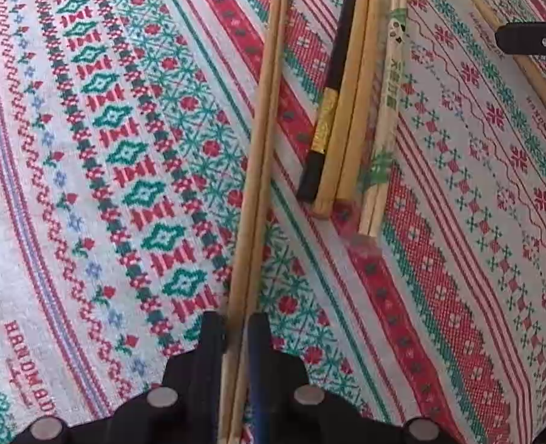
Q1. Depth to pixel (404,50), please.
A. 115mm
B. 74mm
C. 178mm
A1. C

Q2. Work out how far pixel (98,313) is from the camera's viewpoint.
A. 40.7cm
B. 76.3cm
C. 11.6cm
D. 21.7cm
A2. C

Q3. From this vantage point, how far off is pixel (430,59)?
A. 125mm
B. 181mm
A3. B

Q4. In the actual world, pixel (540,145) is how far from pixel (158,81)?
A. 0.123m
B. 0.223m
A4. B

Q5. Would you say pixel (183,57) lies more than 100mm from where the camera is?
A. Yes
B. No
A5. A

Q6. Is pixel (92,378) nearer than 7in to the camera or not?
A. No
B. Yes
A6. B

